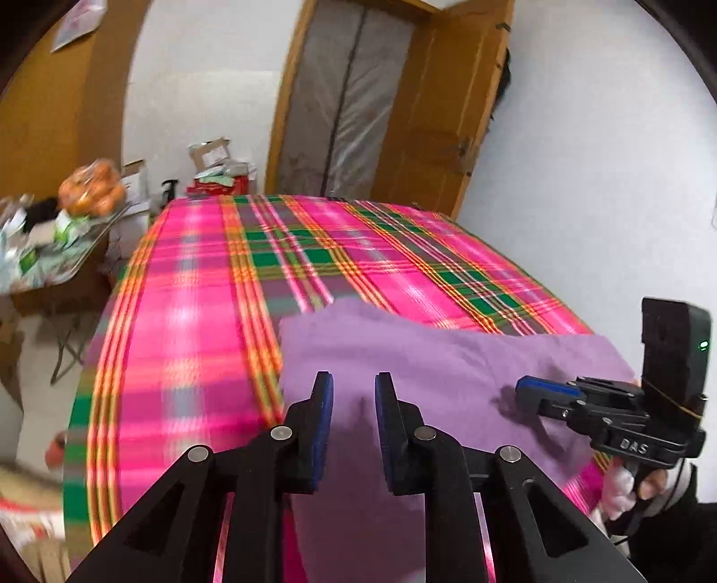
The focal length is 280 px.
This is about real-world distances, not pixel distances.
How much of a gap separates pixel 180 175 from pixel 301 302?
1.58 metres

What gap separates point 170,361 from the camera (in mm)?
191

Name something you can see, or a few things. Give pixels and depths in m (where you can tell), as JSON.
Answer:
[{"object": "pink plaid sheet", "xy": [251, 269], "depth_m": 0.325}, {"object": "cluttered side table", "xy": [54, 251]}, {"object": "purple garment", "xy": [417, 359], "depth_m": 0.217}]

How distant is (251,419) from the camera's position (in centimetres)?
17.4

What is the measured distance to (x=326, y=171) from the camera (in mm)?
1858

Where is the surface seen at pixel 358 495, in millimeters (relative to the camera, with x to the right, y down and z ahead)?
(1, 102, 126)

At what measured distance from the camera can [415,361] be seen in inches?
8.45

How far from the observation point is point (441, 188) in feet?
4.01

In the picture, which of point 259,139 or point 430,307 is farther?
point 259,139

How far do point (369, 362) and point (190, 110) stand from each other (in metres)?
1.71

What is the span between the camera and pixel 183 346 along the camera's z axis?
207mm

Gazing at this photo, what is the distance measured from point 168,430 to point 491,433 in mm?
238

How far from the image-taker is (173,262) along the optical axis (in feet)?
0.98

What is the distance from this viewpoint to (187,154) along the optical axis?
119.7cm

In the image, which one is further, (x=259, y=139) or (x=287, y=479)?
(x=259, y=139)

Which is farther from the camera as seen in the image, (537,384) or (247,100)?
(247,100)

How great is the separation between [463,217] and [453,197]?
1.032 feet

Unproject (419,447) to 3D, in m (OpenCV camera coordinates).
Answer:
(0.019, 0.041, 0.073)
